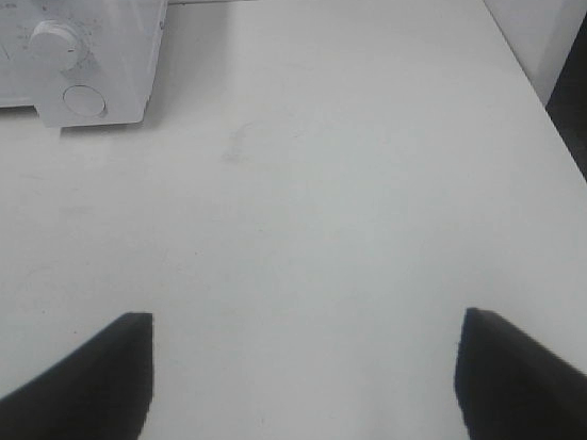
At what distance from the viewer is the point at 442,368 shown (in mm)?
365

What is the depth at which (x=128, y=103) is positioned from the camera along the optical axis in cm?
49.5

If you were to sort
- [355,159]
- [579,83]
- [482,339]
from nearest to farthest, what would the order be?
[482,339]
[355,159]
[579,83]

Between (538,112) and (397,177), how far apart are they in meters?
0.174

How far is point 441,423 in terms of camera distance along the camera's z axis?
0.342m

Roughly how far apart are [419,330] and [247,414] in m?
0.133

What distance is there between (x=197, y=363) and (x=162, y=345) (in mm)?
30

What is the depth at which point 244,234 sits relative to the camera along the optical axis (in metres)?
0.444

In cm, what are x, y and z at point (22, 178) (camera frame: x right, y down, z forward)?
(-24.7, -3.8, 49.6)

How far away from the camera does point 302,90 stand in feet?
1.845

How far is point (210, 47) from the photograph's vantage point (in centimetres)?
61.6

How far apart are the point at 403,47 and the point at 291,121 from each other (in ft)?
0.587

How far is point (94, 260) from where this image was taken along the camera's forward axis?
434 millimetres

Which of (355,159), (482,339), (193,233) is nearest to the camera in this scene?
(482,339)

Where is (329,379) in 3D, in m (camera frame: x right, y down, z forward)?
(0.025, 0.108, 0.363)

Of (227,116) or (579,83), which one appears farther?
(579,83)

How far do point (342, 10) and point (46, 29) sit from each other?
0.366m

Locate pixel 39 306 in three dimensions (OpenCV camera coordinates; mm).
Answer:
(-190, 65, 410)

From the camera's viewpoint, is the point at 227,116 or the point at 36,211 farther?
the point at 227,116

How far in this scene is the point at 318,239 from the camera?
43.7cm

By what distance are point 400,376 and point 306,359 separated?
65 mm

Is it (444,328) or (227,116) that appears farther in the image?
(227,116)

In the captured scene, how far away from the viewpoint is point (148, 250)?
17.23 inches
